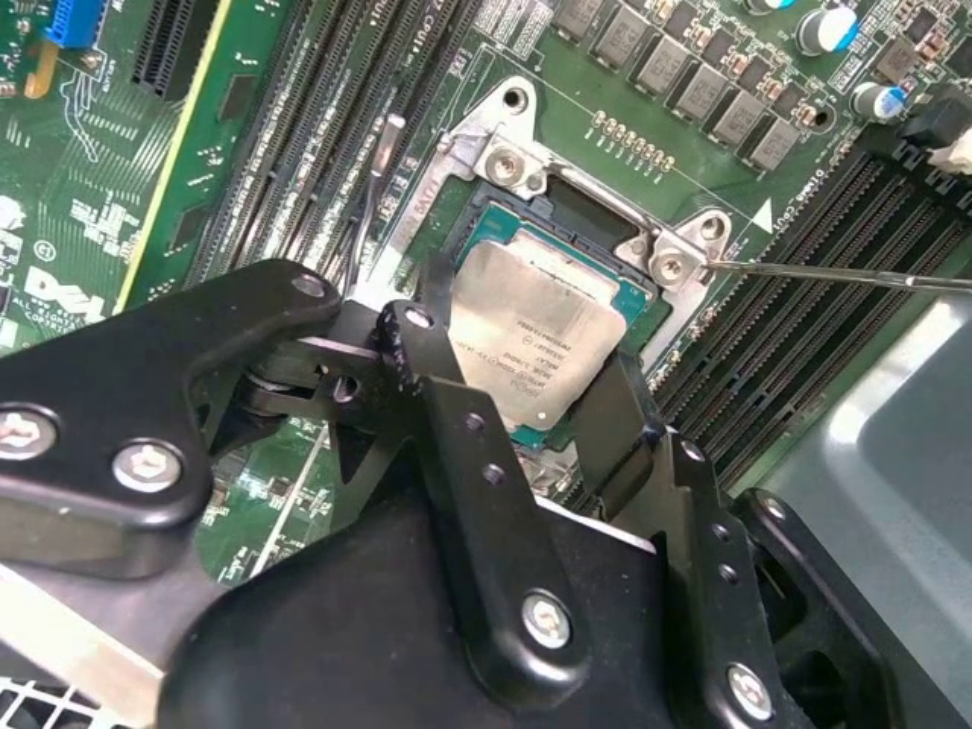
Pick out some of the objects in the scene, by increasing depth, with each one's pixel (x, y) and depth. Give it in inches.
1. green motherboard: [296, 100]; 5.2 in
2. gray metal panel: [883, 480]; 5.9 in

